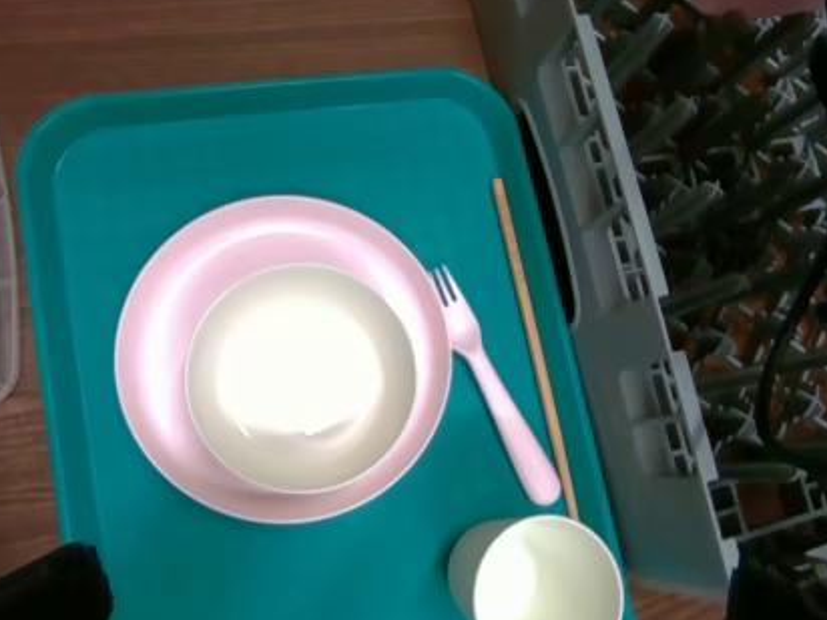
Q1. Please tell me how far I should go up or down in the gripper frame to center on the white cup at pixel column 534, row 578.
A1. Down 20.7 cm.

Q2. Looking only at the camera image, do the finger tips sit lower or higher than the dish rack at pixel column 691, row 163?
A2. Lower.

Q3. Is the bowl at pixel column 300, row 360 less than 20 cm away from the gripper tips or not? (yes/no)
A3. No.

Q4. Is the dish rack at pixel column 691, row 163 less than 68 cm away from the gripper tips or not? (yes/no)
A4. Yes.

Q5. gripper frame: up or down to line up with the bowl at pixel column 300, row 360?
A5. Down.

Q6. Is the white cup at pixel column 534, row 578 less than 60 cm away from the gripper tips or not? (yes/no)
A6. Yes.

